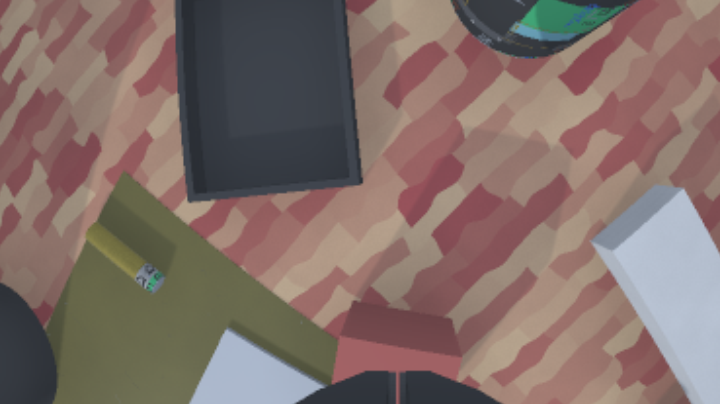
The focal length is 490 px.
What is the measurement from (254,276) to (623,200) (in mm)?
168

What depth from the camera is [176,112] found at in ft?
0.688

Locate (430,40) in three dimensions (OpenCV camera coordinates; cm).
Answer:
(2.9, -6.8, 19.7)

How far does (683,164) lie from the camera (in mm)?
190

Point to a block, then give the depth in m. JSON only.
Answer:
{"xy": [395, 348], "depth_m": 0.165}

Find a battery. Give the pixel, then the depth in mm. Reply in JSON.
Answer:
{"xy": [123, 258], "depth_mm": 208}

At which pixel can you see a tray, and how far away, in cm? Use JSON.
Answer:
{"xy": [266, 82], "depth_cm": 20.2}

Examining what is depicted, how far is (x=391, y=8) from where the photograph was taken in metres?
0.197

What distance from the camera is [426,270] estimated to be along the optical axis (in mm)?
205

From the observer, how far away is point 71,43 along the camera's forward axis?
0.212 metres

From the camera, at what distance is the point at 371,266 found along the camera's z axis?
8.17 inches

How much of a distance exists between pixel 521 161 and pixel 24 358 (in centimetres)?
26.4

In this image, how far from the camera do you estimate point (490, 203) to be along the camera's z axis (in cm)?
20.0

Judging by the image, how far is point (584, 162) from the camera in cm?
19.5

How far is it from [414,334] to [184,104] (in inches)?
5.14

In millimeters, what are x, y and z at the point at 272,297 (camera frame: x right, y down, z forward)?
(-39, 42, 213)
